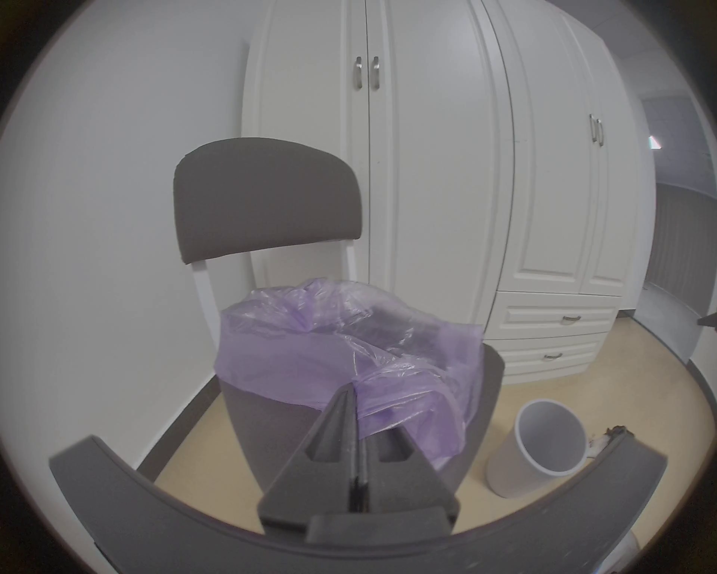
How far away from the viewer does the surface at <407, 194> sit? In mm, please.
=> 463 millimeters
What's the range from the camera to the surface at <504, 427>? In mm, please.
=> 491 millimeters
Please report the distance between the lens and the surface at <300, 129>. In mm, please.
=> 427 millimeters
